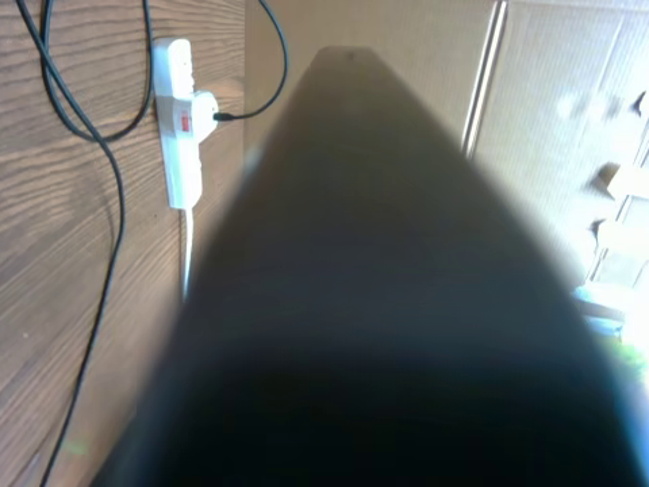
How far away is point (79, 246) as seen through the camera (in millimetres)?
390

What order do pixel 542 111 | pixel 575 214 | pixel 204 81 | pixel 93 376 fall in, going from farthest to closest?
pixel 575 214
pixel 542 111
pixel 204 81
pixel 93 376

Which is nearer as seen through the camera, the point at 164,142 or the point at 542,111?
the point at 164,142

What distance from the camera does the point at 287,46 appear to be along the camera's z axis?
80.0 centimetres

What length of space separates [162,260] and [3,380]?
0.27 metres

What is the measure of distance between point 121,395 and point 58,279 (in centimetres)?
20.1

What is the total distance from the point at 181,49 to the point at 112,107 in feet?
0.40

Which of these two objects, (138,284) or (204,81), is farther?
(204,81)

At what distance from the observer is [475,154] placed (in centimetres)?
85.1

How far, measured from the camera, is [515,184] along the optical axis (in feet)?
2.84

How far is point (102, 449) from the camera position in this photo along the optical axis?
475 millimetres

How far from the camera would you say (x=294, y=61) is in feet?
2.66

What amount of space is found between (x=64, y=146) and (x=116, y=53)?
0.12 metres

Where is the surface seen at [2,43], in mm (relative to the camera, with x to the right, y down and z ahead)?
(-212, -131, 280)

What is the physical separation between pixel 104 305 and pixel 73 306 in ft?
0.18

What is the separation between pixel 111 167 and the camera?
425 millimetres

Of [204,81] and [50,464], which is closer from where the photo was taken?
[50,464]

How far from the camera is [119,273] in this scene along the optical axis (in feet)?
1.53

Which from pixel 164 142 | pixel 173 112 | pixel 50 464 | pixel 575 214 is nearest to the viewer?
pixel 50 464

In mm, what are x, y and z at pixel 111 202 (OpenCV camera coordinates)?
(-214, -41, 433)

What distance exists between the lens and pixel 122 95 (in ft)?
1.40

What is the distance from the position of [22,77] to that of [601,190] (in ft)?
3.04

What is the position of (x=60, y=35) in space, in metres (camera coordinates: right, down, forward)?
(-0.205, -0.161, 0.331)
